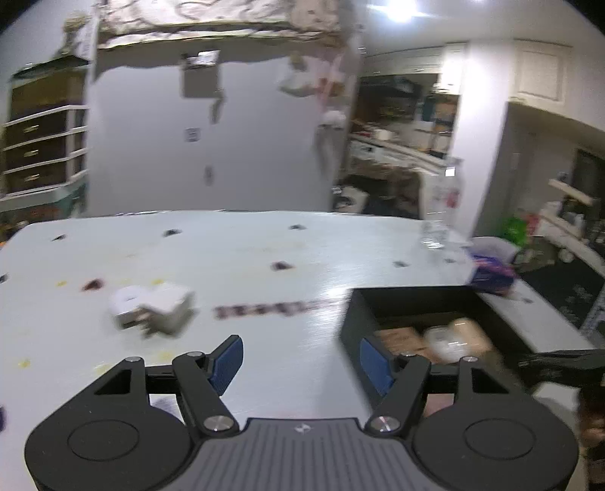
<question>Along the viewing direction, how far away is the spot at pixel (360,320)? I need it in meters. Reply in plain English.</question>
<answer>About 0.26 metres from the camera.</answer>
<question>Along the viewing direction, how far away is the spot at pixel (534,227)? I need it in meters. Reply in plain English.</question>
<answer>About 1.34 metres from the camera.</answer>
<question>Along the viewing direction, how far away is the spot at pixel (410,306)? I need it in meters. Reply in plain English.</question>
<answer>About 0.33 metres from the camera.</answer>
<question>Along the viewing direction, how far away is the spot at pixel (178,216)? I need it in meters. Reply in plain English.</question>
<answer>About 0.55 metres from the camera.</answer>
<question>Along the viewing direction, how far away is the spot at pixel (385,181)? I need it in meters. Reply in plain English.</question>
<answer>About 1.24 metres from the camera.</answer>
